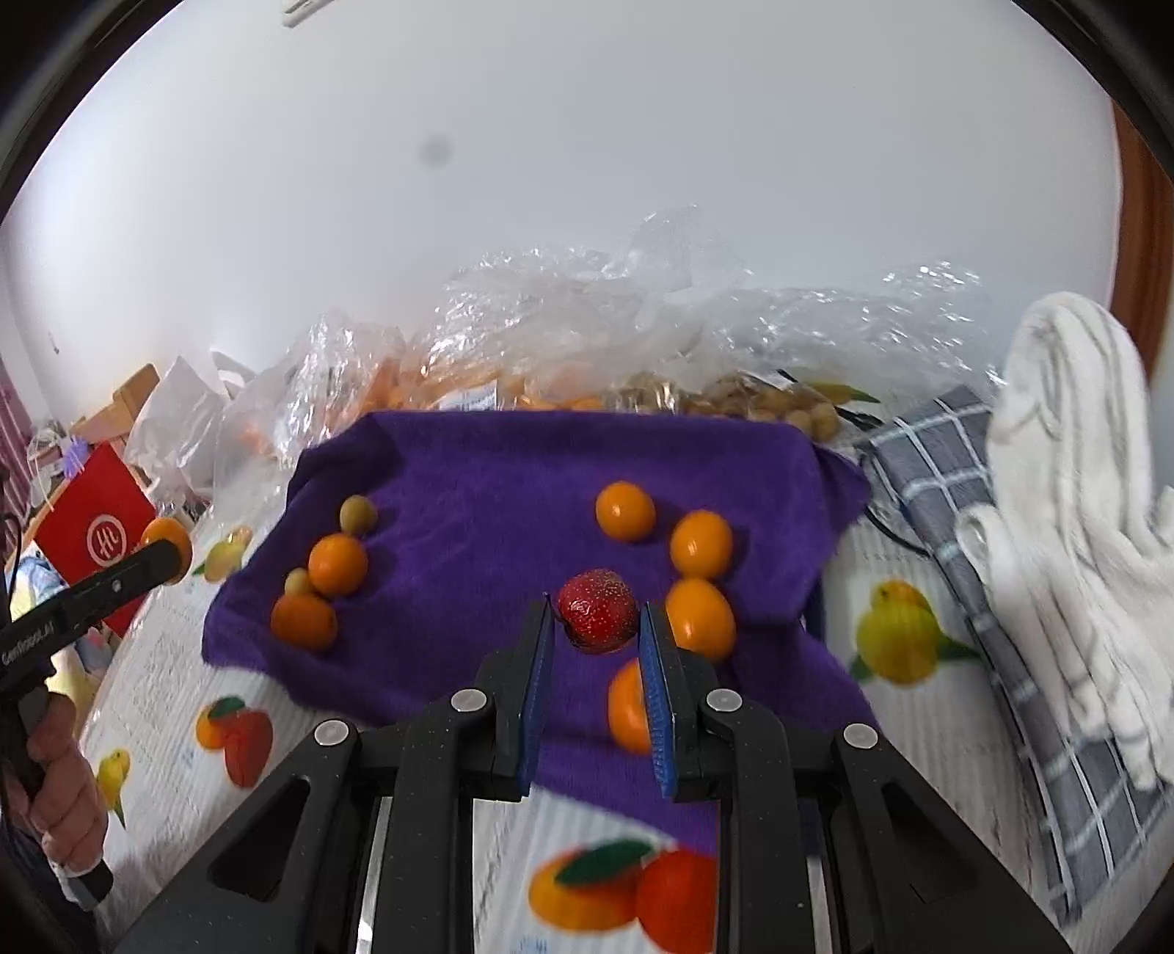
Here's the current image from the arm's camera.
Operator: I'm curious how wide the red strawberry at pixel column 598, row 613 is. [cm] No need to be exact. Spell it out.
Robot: Two centimetres
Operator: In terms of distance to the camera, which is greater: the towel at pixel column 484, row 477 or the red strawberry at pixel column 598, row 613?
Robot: The towel
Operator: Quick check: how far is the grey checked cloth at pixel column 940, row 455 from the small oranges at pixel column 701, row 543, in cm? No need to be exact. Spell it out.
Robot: Sixteen centimetres
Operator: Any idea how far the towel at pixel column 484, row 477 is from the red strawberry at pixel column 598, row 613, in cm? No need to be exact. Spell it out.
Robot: Twenty-one centimetres
